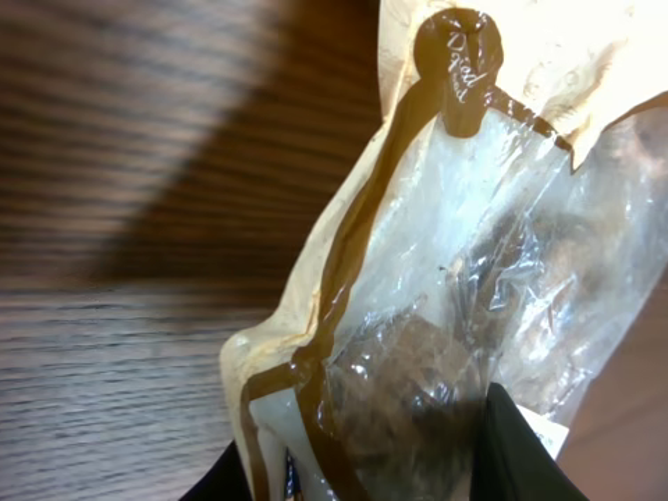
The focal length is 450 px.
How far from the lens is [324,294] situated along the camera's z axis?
8.3cm

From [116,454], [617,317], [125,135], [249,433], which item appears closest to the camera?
[249,433]

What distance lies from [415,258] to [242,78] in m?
0.056

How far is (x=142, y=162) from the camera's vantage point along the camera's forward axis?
0.101m

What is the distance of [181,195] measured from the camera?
4.22 inches

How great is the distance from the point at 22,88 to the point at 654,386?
344mm

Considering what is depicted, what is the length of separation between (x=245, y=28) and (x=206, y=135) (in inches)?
0.99

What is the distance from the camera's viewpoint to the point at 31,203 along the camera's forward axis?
0.311ft

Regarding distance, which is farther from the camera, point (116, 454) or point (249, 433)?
point (116, 454)

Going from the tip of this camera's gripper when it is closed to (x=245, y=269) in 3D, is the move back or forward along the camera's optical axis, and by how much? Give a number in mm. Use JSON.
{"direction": "forward", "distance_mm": 25}

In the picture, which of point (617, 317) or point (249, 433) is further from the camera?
point (617, 317)

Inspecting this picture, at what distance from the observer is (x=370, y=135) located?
0.408 feet

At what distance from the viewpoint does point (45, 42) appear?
8.8cm

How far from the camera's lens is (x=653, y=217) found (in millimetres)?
210

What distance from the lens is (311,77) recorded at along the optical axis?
112 mm

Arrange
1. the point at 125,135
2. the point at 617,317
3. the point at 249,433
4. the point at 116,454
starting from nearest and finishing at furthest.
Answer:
the point at 249,433, the point at 125,135, the point at 116,454, the point at 617,317

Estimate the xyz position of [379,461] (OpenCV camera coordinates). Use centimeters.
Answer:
(0.8, 3.7, 7.8)

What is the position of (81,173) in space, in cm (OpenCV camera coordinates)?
(-5.2, -1.6, 9.7)

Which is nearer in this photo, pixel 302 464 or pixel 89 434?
pixel 302 464

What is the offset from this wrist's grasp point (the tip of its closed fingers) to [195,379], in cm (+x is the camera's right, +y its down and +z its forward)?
(-4.3, 0.1, 2.9)

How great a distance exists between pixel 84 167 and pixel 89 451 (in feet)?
0.234

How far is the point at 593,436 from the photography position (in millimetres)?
253

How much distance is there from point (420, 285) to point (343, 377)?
30 mm

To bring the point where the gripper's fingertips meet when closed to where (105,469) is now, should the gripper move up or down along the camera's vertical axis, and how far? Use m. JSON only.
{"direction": "down", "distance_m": 0.023}

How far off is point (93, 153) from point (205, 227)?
0.091 feet

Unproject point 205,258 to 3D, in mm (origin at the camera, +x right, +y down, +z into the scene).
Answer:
(-31, 2, 114)

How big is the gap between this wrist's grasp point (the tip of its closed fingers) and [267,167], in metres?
0.062
